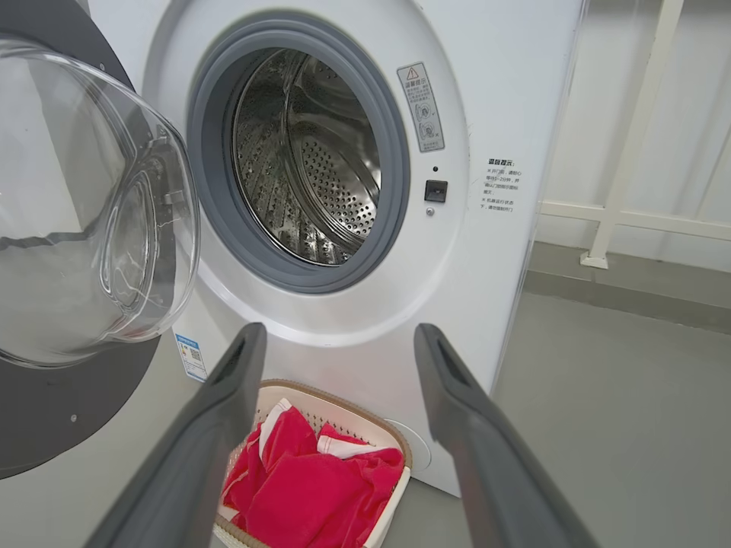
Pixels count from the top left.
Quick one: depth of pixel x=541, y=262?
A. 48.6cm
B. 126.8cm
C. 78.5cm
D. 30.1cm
B.
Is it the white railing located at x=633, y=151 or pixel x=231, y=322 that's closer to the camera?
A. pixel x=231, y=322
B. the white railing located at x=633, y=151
A.
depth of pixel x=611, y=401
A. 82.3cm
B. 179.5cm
A.
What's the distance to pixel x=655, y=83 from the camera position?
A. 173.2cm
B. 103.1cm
B.
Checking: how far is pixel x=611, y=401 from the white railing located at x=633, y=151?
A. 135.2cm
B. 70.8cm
B.
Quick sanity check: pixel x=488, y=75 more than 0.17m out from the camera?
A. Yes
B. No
A.
